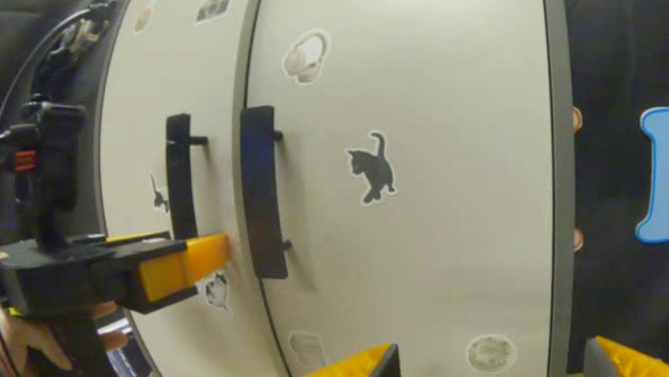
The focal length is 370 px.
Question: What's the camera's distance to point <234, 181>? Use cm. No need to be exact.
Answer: ~29 centimetres.

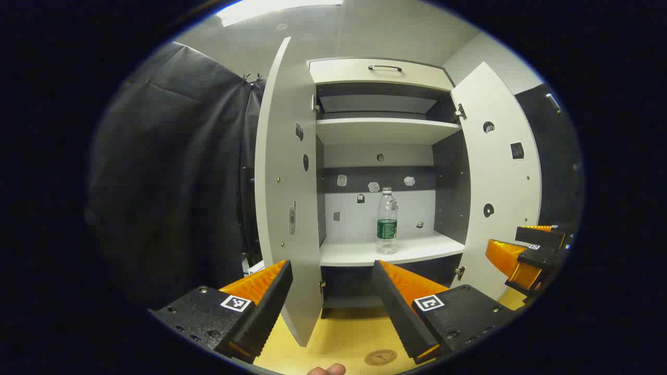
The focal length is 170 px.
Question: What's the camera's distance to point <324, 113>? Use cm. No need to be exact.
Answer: ~68 centimetres.

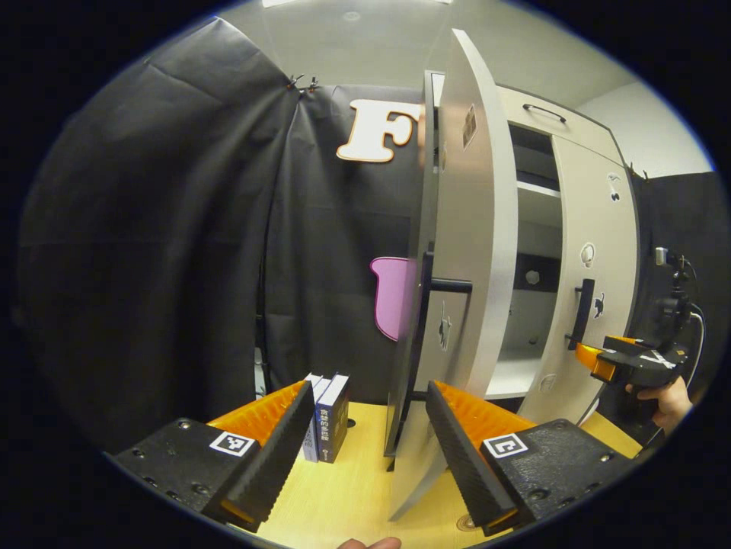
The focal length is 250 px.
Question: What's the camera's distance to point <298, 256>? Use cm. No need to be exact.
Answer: ~69 centimetres.

